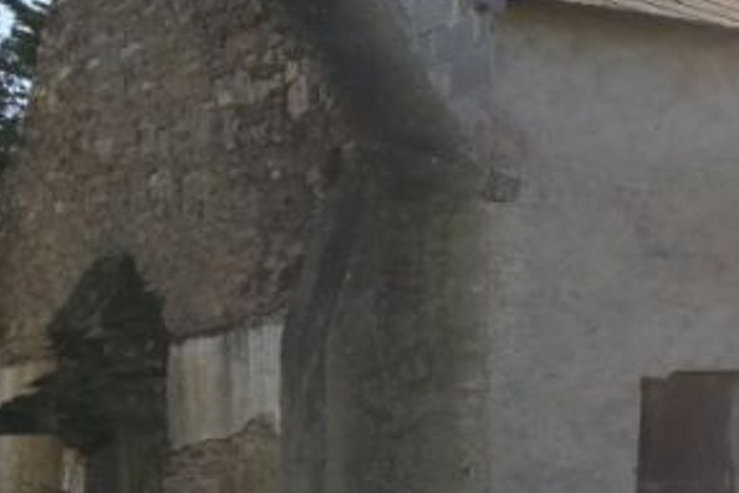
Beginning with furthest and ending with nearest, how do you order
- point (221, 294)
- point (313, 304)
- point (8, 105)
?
1. point (8, 105)
2. point (221, 294)
3. point (313, 304)

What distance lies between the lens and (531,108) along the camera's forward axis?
29.1ft

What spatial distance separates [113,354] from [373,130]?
3262mm

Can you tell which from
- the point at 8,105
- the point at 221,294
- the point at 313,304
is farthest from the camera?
the point at 8,105

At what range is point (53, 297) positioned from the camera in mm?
12953

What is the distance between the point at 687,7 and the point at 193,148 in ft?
11.7

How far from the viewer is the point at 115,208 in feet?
39.2

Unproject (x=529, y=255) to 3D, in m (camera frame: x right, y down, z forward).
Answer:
(0.92, 0.05, 8.85)

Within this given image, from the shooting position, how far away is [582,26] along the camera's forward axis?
355 inches

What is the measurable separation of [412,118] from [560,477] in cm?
225

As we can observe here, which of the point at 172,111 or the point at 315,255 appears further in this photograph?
the point at 172,111

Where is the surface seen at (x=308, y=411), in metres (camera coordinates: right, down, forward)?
(-0.33, 0.88, 8.27)

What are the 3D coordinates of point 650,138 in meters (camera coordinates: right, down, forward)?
(1.68, -0.65, 9.24)

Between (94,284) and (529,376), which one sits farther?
(94,284)

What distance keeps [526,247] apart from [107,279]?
386 centimetres

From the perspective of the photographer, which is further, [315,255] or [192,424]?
[192,424]

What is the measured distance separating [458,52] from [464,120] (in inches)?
15.9

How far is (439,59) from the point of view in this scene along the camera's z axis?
921 cm

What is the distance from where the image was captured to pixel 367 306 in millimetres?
8474

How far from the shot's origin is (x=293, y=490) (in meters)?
8.32

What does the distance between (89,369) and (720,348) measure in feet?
15.1

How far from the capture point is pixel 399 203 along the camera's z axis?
862cm

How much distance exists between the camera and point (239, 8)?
1020cm
